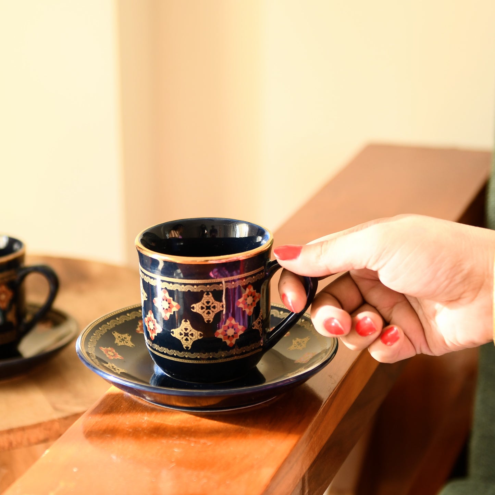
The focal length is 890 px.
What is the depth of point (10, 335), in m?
0.711
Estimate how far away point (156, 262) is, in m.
0.483
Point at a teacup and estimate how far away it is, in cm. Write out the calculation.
Pixel: (210, 297)
Edges: (196, 218), (222, 380)
Apparent span = sqrt((222 - 196)^2 + (380 - 218)^2) = 164 px
True span ≈ 9.0 cm
Distance from the camera = focal length * true span / apparent span = 890 * 9.0 / 164 = 48.8 cm
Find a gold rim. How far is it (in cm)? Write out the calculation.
Pixel: (202, 258)
Edges: (139, 251), (271, 246)
Apparent span = sqrt((271 - 139)^2 + (251 - 246)^2) = 132 px
True span ≈ 7.0 cm
Distance from the camera = focal length * true span / apparent span = 890 * 7.0 / 132 = 47.2 cm
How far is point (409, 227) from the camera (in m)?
0.545
